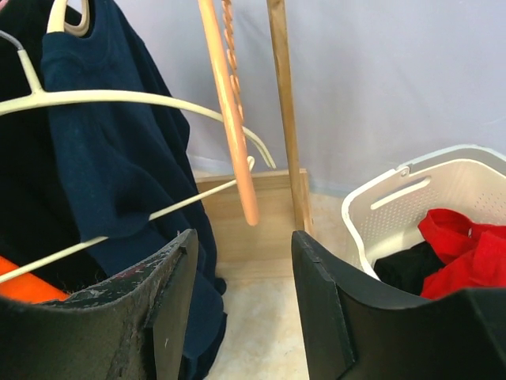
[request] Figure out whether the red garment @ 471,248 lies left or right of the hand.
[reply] Right.
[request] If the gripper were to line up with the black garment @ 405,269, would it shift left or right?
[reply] Right.
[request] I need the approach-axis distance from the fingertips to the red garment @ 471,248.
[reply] About 0.138 meters.
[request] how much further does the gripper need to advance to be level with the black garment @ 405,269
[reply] About 0.137 meters.
